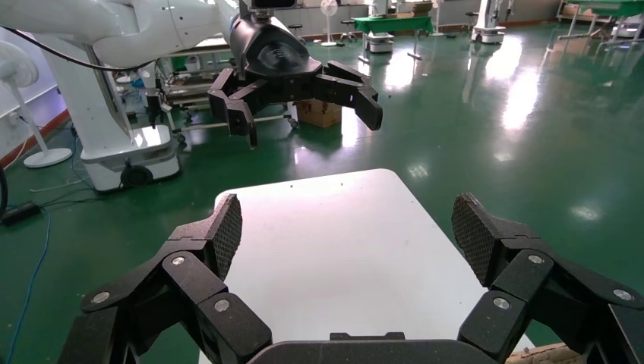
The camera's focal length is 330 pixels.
| the point at x=30, y=303 depth value | 1.6 m |
| the point at x=395, y=147 depth from viewpoint | 2.8 m |
| the point at x=433, y=195 depth | 2.2 m |
| camera depth of the point at x=67, y=173 | 2.6 m |
| depth of the point at x=303, y=311 | 0.6 m |
| farther from viewpoint the point at x=241, y=52 vs the point at x=200, y=63 | the point at x=200, y=63 |
| direct distance the point at x=241, y=52–the point at x=30, y=303 | 1.9 m |
